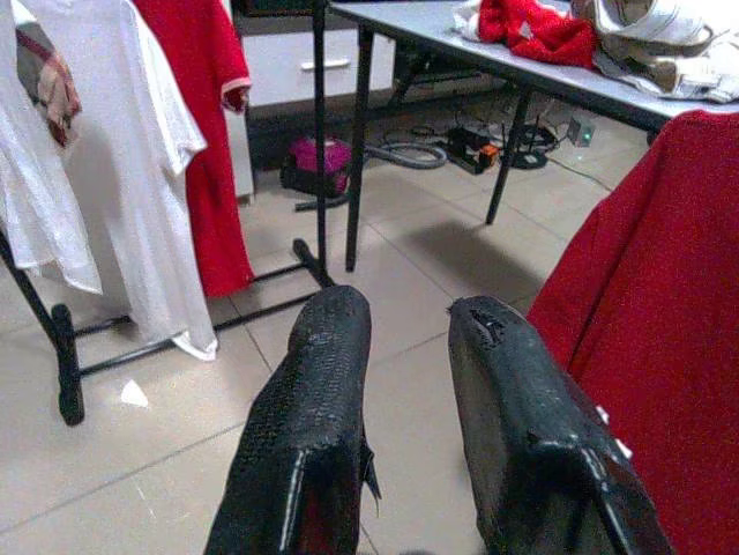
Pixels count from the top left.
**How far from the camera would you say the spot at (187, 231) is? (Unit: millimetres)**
882 millimetres from the camera.

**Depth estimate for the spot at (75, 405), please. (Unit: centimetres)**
Maybe 91.4 centimetres.

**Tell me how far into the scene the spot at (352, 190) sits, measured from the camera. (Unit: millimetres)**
Estimated at 1189 millimetres.

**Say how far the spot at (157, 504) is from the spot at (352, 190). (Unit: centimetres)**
Around 79.3 centimetres, point to point.

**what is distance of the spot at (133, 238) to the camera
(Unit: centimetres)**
89.7 centimetres or so.

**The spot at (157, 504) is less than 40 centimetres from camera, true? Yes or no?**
no

